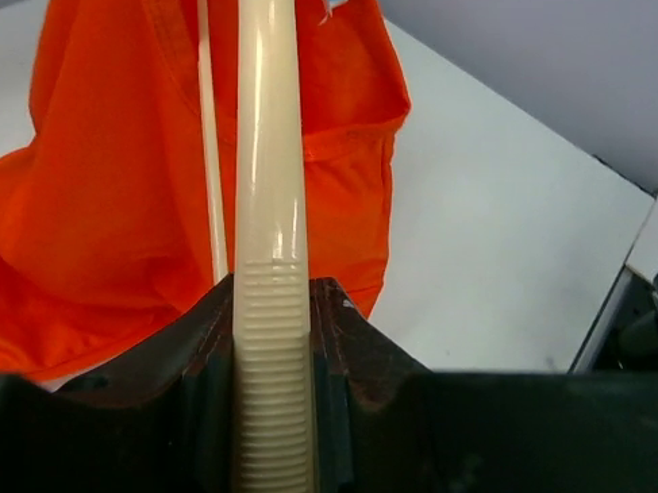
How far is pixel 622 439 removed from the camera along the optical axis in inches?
1.27

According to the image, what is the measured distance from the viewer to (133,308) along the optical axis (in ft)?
1.196

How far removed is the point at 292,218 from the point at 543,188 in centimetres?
58.4

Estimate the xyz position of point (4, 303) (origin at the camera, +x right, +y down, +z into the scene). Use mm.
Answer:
(-229, 40, 360)

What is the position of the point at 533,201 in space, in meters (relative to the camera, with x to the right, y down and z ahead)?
(0.229, -0.051, 0.604)

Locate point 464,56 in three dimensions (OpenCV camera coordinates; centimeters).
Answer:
(19.3, -27.3, 75.4)

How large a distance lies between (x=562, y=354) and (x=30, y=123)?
21.54 inches

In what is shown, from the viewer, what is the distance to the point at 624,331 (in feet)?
1.638

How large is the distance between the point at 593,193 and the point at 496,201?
14.1 cm

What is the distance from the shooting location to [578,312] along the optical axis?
20.93 inches

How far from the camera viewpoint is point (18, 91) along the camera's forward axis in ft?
1.655

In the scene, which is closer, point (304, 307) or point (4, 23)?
point (304, 307)

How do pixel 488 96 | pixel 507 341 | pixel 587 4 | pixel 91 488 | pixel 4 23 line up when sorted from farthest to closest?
pixel 488 96 > pixel 587 4 > pixel 4 23 > pixel 507 341 > pixel 91 488

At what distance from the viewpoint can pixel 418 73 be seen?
2.253 ft

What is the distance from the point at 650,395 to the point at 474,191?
0.579 meters

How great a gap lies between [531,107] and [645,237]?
0.764 feet

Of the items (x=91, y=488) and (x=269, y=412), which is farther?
(x=269, y=412)

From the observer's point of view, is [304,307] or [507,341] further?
[507,341]

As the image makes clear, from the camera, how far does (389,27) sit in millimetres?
736

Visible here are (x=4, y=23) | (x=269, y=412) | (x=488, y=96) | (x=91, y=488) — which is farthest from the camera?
(x=488, y=96)

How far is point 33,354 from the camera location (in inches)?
13.95

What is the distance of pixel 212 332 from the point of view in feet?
0.319
